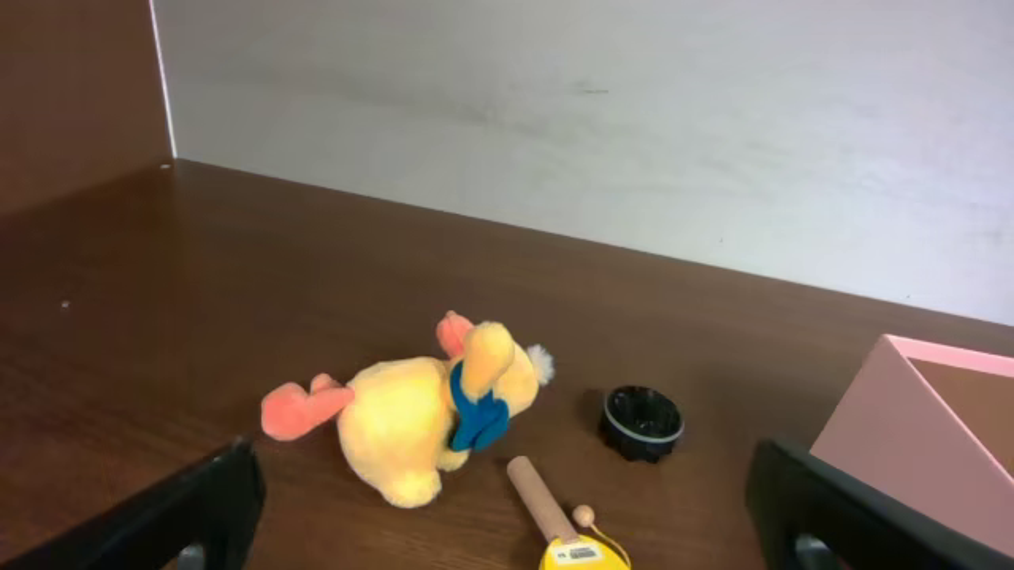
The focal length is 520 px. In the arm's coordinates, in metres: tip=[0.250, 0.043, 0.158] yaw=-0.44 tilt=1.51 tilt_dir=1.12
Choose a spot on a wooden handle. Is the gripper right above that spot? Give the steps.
Wooden handle: pixel (547, 513)
Where the gripper would land: below the image
Offset right in the image: about 0.044 m
Offset up in the image: about 0.111 m
Image right, in the arm's axes = (cos(yaw), sin(yaw)) = (cos(-0.44), sin(-0.44)) = (0.905, -0.426)
Image up, in the arm's axes = (-sin(yaw), cos(yaw)) = (0.426, 0.905)
Move = offset right * image right + offset up * image up = 0.044 * (0.905, -0.426) + 0.111 * (0.426, 0.905) = (0.087, 0.082) m
New position = tip + move = (0.250, 0.043) + (0.087, 0.082) = (0.337, 0.125) m
Length of the move = sqrt(0.087^2 + 0.082^2) = 0.120 m
Lined up (within 0.02 m)? 0.120 >= 0.02, so no
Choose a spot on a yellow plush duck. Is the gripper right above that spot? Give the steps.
Yellow plush duck: pixel (428, 409)
Where the gripper would land: below the image
Offset right in the image: about -0.025 m
Offset up in the image: about 0.134 m
Image right, in the arm's axes = (cos(yaw), sin(yaw)) = (cos(-0.44), sin(-0.44)) = (0.905, -0.426)
Image up, in the arm's axes = (-sin(yaw), cos(yaw)) = (0.426, 0.905)
Move = offset right * image right + offset up * image up = -0.025 * (0.905, -0.426) + 0.134 * (0.426, 0.905) = (0.034, 0.132) m
New position = tip + move = (0.250, 0.043) + (0.034, 0.132) = (0.284, 0.175) m
Length of the move = sqrt(0.034^2 + 0.132^2) = 0.136 m
Lined up (within 0.02 m)? 0.136 >= 0.02, so no
